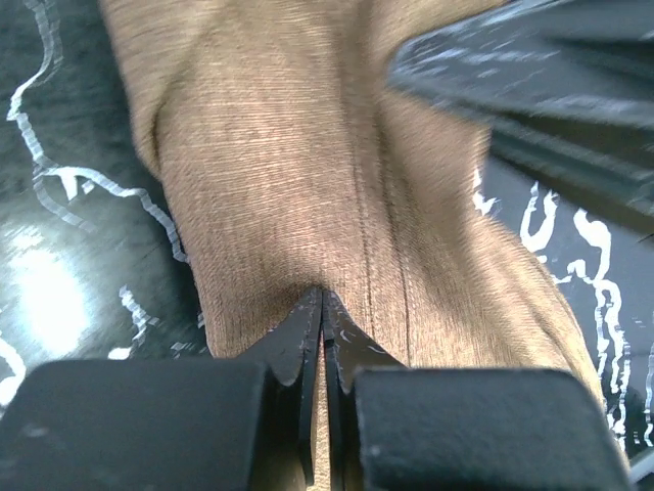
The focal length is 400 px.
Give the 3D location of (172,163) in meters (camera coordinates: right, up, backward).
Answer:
(-0.048, 0.026, -0.121)

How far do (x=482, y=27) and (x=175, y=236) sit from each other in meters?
0.110

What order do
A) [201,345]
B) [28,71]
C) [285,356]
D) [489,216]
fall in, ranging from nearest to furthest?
[285,356] → [28,71] → [201,345] → [489,216]

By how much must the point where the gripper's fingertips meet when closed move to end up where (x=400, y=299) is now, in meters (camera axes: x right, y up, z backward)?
(0.030, 0.000, -0.005)

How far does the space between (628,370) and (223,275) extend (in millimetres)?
265

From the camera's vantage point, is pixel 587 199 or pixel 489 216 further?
pixel 489 216

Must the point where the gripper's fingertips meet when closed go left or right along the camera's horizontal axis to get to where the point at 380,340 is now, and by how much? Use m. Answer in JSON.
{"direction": "right", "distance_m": 0.022}

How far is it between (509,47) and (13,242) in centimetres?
14.8

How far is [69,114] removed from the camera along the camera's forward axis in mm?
115

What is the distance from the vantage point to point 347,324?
4.21 inches

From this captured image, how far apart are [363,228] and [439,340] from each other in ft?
0.195

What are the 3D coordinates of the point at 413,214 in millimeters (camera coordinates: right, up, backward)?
(31, 13, -145)

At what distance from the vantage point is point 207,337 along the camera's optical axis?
0.137 metres

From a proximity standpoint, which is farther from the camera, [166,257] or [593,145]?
[166,257]

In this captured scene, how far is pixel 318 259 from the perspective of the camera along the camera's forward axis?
0.142 m

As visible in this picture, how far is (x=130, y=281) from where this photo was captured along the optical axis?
0.424 feet

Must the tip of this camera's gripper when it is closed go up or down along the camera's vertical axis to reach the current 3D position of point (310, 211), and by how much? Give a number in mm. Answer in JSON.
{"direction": "up", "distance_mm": 33}

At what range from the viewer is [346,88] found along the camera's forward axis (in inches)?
5.25

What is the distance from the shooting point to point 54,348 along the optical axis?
12.4 centimetres

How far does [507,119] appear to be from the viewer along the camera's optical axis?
0.323ft

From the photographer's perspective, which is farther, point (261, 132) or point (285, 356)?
point (261, 132)

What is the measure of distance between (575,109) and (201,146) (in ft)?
0.328

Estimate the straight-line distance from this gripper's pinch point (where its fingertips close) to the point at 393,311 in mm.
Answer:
29

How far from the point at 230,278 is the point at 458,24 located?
0.101 metres

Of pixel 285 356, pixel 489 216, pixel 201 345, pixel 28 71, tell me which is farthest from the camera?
pixel 489 216

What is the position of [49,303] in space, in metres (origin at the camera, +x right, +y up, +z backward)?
(-0.086, -0.017, -0.122)

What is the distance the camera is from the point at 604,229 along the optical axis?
0.714ft
